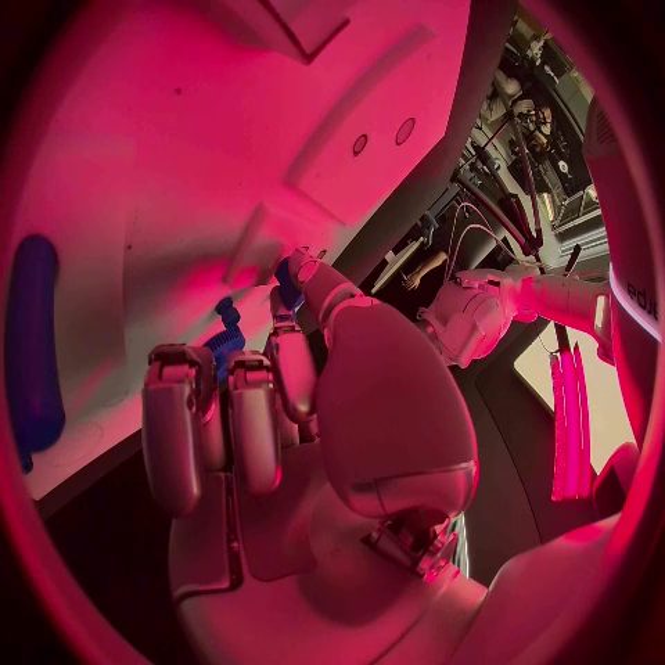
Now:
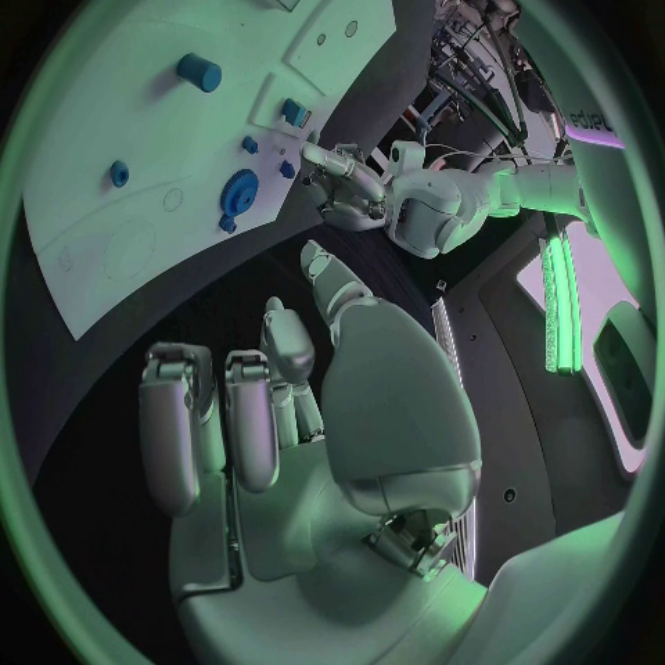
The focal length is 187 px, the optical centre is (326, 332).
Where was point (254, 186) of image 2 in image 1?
[237, 350]
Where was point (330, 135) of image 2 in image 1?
[345, 259]
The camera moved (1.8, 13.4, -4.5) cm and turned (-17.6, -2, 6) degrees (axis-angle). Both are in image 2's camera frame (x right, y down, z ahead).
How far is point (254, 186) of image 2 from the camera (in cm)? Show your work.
In image 1: (237, 350)
Lens distortion: too large to triangulate
Depth ≈ 22.2 cm
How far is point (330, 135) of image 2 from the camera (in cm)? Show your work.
In image 1: (345, 259)
Lens distortion: too large to triangulate
Depth ≈ 29.5 cm
